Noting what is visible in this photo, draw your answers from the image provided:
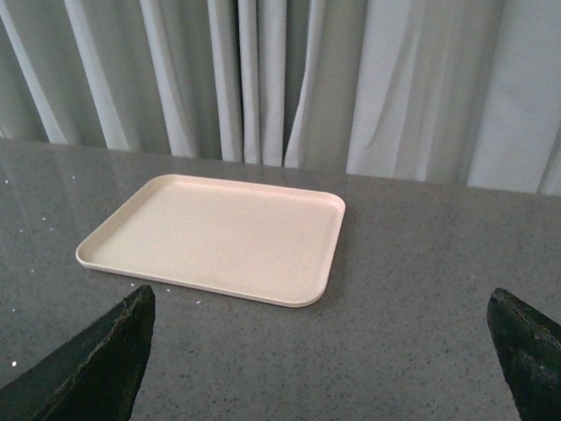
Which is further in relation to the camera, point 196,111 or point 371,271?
point 196,111

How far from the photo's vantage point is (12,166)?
2.404 ft

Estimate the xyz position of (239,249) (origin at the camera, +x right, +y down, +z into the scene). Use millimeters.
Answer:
(-51, 49, 505)

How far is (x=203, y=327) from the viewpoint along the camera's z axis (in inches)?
15.78

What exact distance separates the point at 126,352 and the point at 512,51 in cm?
57.9

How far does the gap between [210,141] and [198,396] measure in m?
0.490

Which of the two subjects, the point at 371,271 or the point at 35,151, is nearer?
the point at 371,271

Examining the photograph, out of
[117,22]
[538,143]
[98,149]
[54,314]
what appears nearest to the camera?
[54,314]

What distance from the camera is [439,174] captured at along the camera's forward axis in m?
0.639

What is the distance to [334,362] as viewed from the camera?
363mm

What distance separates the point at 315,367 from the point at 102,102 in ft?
1.974

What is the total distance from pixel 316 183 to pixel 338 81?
161mm

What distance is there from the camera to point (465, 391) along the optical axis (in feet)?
1.099

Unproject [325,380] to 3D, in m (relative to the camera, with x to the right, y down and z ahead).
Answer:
(0.039, 0.147, 0.348)

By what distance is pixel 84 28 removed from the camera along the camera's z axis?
63.6cm

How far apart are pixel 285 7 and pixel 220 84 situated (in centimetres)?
15.6

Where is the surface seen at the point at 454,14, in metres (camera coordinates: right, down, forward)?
(0.218, -0.246, 0.495)

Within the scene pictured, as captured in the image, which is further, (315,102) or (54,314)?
(315,102)

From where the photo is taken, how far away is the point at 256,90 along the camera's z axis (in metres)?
0.629

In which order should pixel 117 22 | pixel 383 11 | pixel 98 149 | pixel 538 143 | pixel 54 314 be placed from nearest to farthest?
pixel 54 314 → pixel 383 11 → pixel 538 143 → pixel 117 22 → pixel 98 149

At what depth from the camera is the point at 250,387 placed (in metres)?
0.345

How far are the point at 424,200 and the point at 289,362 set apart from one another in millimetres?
352

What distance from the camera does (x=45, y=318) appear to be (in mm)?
416
